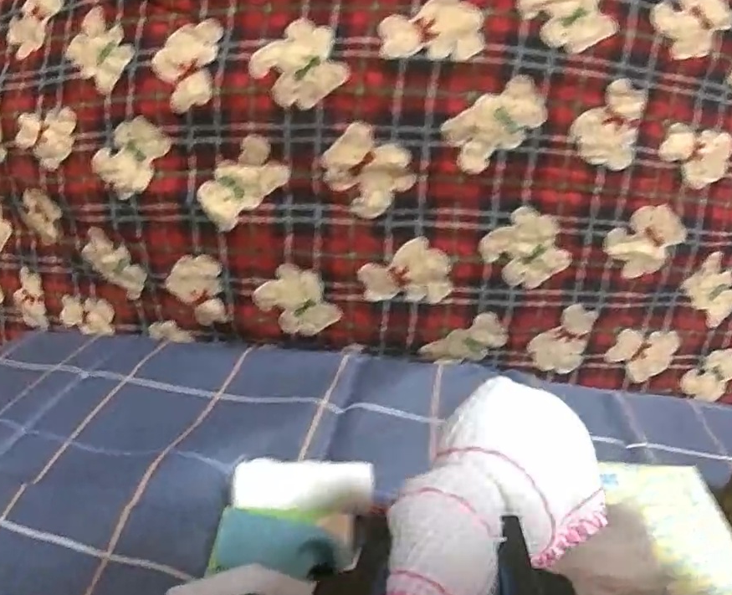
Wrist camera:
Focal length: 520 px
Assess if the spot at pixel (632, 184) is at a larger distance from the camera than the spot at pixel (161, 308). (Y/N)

N

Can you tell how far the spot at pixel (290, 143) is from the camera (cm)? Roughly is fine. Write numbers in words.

forty centimetres

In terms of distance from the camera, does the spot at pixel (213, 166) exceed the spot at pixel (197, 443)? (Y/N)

Y

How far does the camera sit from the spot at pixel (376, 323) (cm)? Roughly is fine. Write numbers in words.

forty-six centimetres

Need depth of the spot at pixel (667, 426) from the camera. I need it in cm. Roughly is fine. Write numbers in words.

thirty-nine centimetres

